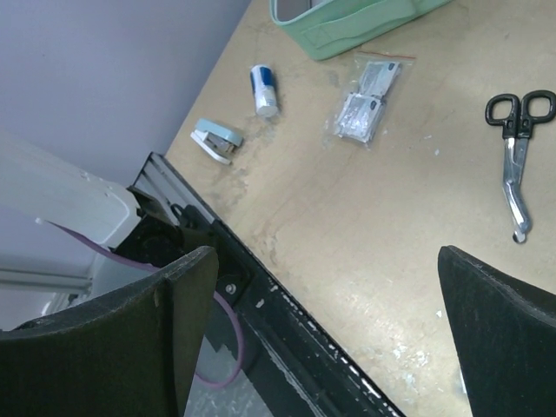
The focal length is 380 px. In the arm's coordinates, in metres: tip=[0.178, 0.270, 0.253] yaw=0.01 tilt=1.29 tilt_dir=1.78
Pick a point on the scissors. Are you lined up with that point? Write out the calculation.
Scissors: at (519, 122)
Going straight down, the gripper lands at: (484, 303)
Gap right in the image ~ 0.057 m
Gap up in the image ~ 0.163 m
Image right, in the arm's axes = (cos(yaw), sin(yaw)) = (cos(0.01), sin(0.01)) = (1.000, 0.010)
Image up, in the arm's axes = (-sin(yaw), cos(yaw)) = (-0.010, 1.000)
Move = gap right * image right + gap up * image up = 0.057 * (1.000, 0.010) + 0.163 * (-0.010, 1.000) = (0.055, 0.164) m
Target = tip + move = (0.178, 0.270) + (0.055, 0.164) = (0.233, 0.434) m
Distance to move = sqrt(0.055**2 + 0.164**2) = 0.173 m
Lined up (within 0.02 m)? 0.173 >= 0.02, so no
